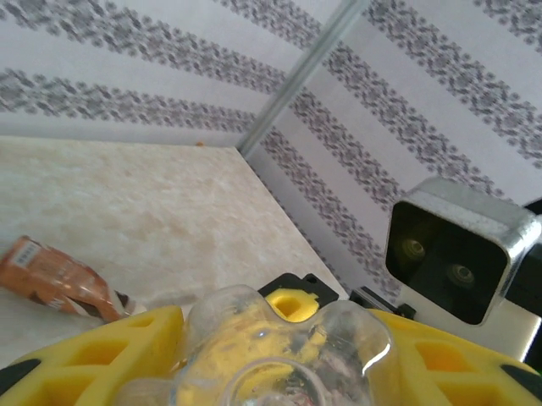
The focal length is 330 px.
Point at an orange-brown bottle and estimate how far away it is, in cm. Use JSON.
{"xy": [38, 272], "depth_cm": 33.9}
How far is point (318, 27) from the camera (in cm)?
75.9
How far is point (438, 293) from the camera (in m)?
0.134
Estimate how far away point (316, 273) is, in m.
0.753
